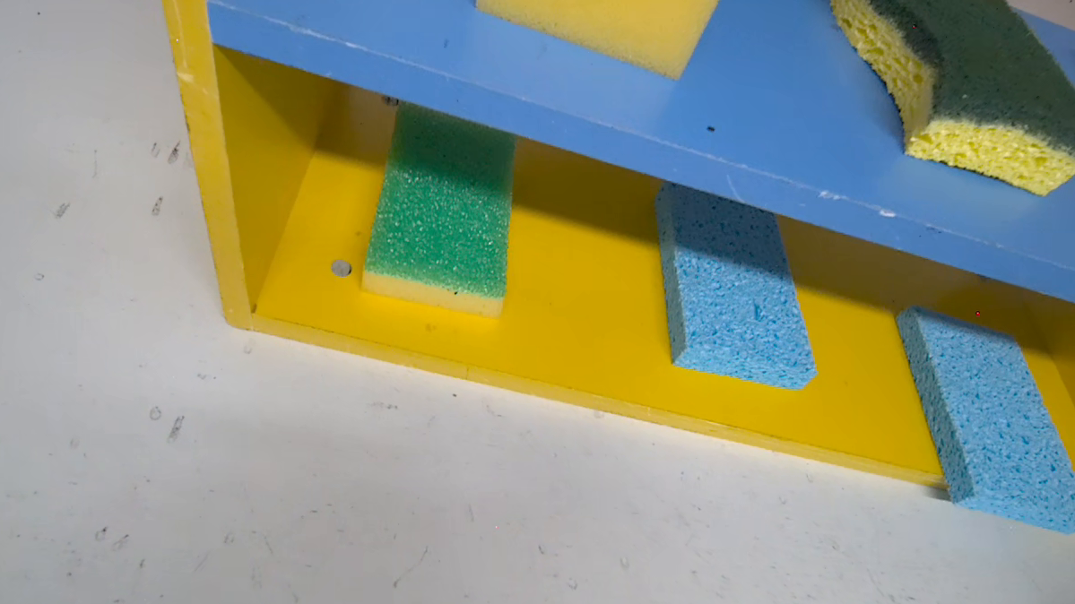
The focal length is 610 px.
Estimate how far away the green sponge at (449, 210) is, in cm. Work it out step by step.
Physical size ≈ 6.5 cm
Opposite edges: (379, 195), (509, 223)
Size in the image = √((509 − 379)² + (223 − 195)²) = 133 px
Depth = focal length × physical size ÷ size in the image = 610 × 6.5 ÷ 133 = 29.8 cm
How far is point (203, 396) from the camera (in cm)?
25.8
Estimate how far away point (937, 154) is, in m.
0.214
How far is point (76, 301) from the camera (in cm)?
26.5
